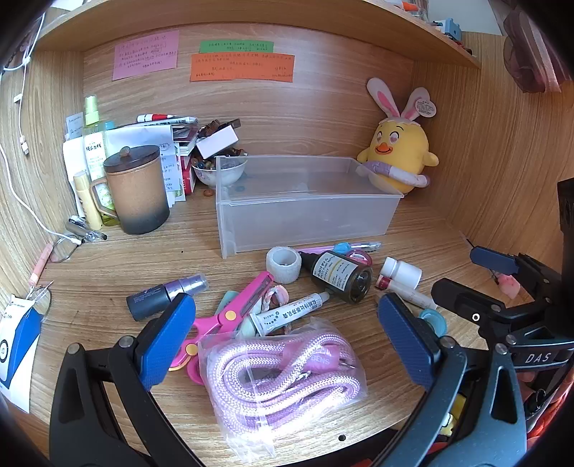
Estimate the distance that separates the white ointment tube at (x=287, y=312) and the wooden table at (x=107, y=272). -> roughly 23.4 cm
how far between the empty translucent plastic bin at (x=305, y=200) and the point at (x=368, y=158) -> roughly 30.8 cm
Guess how far the point at (x=368, y=158) is from the lens. -> roughly 46.6 cm
